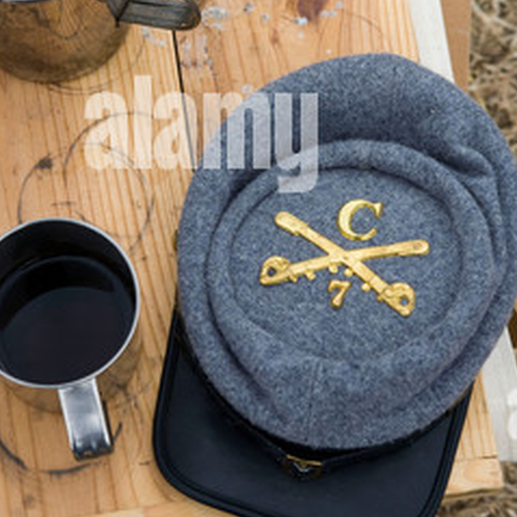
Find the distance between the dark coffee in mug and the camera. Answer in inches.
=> 38.3 inches
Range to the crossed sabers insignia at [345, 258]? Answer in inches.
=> 36.0 inches
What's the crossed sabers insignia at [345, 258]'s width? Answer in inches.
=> 3.4 inches
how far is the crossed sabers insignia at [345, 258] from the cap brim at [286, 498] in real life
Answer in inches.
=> 6.5 inches
